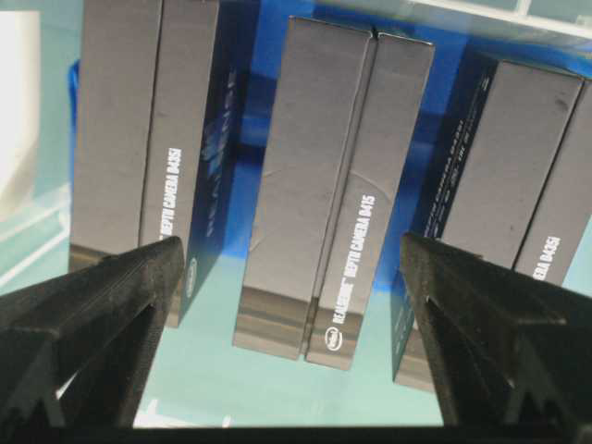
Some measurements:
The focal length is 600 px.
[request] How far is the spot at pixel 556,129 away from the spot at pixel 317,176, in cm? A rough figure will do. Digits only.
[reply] 9
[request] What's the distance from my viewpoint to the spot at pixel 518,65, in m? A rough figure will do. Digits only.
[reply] 0.22
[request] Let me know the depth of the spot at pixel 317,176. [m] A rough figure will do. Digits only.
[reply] 0.24
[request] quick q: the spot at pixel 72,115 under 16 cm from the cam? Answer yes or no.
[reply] No.
